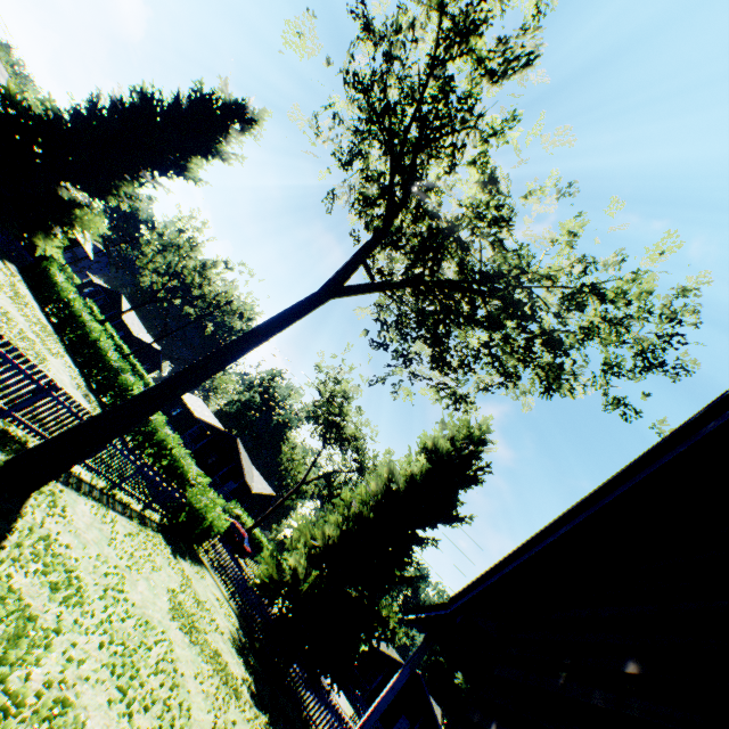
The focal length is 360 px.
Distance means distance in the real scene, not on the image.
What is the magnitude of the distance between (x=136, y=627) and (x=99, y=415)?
4549mm

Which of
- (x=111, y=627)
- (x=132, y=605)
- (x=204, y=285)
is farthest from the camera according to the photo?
(x=204, y=285)

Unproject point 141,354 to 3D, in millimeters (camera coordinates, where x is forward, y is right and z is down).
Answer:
(68750, -42002, -1826)

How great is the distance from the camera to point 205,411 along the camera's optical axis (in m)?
57.9

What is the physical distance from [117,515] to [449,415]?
45.4 feet

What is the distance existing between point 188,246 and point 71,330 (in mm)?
31330

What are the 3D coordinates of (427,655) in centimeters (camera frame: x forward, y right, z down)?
(5312, 921, 4242)

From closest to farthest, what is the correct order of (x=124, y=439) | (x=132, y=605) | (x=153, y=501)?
(x=132, y=605) → (x=153, y=501) → (x=124, y=439)

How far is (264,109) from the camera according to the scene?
28906 millimetres

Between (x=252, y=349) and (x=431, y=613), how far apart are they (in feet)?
23.5

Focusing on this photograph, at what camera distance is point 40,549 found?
20.5 ft

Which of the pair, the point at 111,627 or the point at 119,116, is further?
the point at 119,116

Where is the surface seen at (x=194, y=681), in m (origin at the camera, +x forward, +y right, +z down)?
(8.46, -3.95, 7.36)

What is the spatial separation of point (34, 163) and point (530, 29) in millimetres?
27548

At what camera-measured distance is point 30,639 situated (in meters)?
4.91

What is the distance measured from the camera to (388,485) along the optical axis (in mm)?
18688

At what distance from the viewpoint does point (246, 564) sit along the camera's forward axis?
32.3m

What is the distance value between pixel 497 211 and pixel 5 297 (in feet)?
72.2

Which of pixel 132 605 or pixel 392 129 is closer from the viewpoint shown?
pixel 132 605

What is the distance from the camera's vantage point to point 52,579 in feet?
20.4

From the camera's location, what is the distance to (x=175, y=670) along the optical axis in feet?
26.1

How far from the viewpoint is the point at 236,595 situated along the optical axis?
62.8 feet

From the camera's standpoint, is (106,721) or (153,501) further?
(153,501)
